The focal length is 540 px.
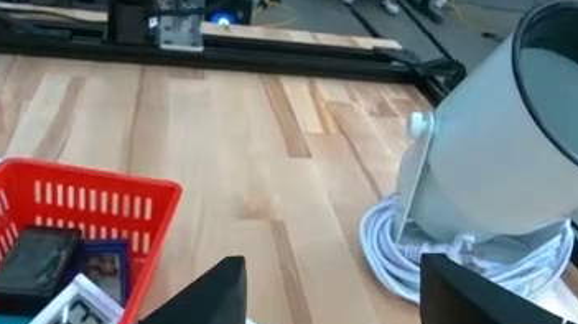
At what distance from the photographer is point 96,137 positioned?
487mm

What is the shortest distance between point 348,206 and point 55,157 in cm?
24.9

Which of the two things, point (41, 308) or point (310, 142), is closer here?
point (41, 308)

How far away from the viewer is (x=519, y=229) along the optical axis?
1.086ft

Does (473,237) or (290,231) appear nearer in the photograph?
(473,237)

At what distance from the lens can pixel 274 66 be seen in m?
0.68

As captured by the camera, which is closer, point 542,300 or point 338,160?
point 542,300

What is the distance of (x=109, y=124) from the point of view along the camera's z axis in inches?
20.16

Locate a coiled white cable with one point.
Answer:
(389, 250)

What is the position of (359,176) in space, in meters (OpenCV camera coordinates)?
(0.066, 0.014, 0.498)

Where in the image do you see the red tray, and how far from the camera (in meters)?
[17,198], 0.337 meters

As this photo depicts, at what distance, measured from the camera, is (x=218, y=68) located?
2.195 ft

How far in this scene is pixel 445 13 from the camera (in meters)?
4.13

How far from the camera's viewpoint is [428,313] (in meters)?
0.10

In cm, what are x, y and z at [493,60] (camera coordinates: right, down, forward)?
(11.2, -5.6, 29.7)

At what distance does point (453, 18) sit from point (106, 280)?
414.0cm

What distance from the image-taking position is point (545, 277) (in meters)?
0.35

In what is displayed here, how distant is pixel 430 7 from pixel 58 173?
14.064 feet

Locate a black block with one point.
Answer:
(33, 267)

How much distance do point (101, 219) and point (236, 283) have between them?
279 mm
